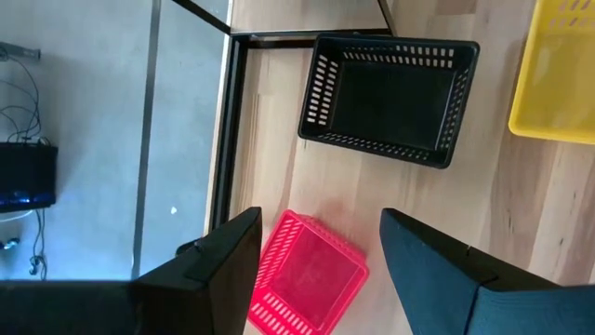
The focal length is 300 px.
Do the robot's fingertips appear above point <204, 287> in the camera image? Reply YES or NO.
YES.
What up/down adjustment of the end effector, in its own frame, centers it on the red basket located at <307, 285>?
8.8 inches down.
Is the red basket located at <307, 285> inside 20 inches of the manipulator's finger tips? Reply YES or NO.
YES.
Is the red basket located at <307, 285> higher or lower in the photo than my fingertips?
Lower.
